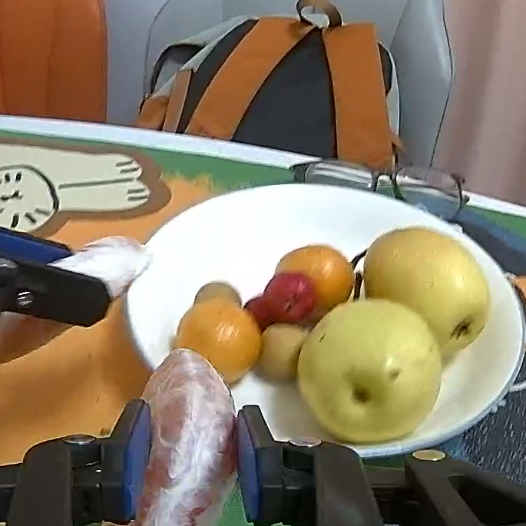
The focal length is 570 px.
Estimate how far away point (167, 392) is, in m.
0.14
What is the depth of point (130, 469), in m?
0.10
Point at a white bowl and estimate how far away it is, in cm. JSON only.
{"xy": [234, 236], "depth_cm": 34.0}
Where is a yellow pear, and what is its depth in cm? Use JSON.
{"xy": [418, 267], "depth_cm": 25.5}
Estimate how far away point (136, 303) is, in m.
0.27
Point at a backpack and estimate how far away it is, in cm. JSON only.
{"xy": [286, 84], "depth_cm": 69.5}
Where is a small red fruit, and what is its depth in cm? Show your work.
Position in the image: (289, 295)
Edges: (263, 298), (315, 298)
Span in the image = 315 - 263 = 52 px
Actual span ~ 2.5 cm
Distance = focal length * actual span / span in the image = 570 * 2.5 / 52 = 27.4 cm
